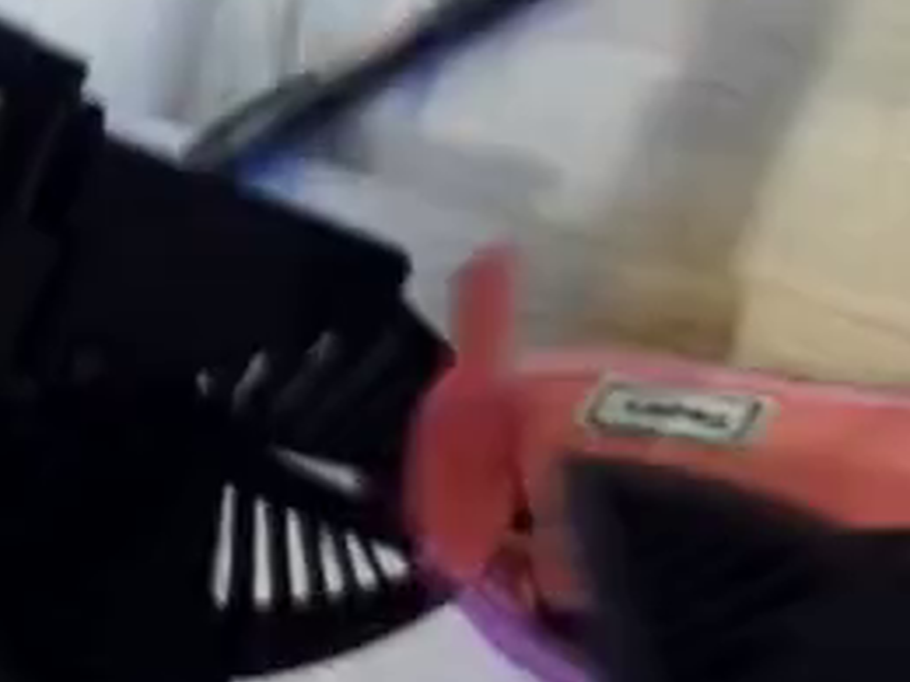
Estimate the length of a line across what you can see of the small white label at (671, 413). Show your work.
Actual span ~ 3.4 cm
Endpoints: (590, 406), (764, 422)
Span in pixels = sqrt((764 - 590)**2 + (422 - 406)**2) = 175 px
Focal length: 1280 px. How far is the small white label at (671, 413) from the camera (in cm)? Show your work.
Distance from the camera = focal length * actual span / span in pixels = 1280 * 3.4 / 175 = 24.9 cm
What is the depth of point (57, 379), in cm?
19.1
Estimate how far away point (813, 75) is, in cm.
29.0
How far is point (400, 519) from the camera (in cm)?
22.7
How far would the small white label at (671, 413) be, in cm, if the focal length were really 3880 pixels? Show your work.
Distance from the camera = focal length * actual span / span in pixels = 3880 * 3.4 / 175 = 75.4 cm
